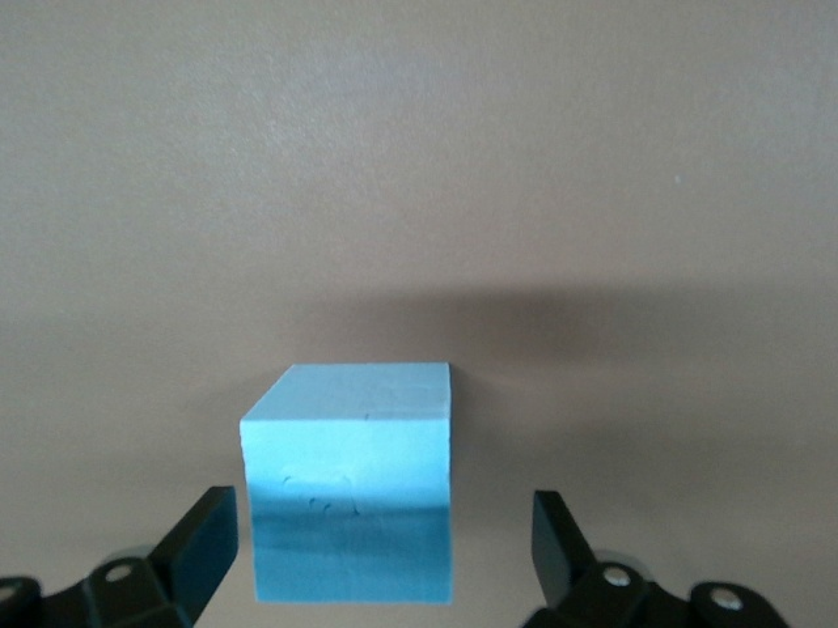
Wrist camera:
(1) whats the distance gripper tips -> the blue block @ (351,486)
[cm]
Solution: 3.0
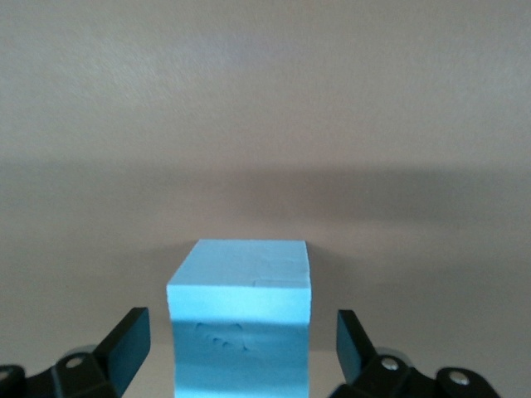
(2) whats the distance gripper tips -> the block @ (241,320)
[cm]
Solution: 3.5
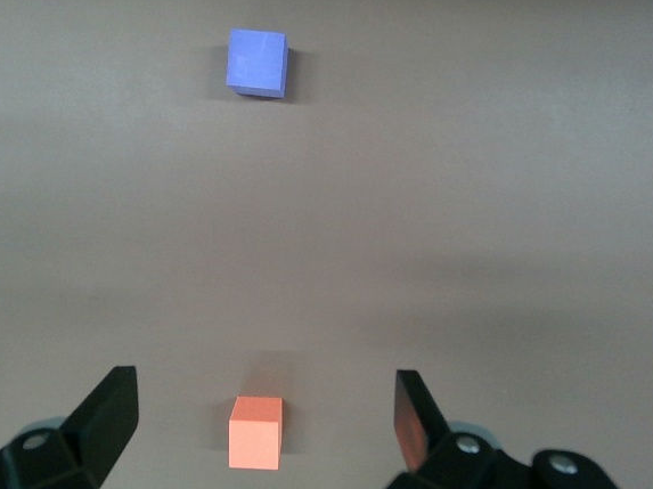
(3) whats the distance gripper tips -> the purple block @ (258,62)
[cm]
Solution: 38.4
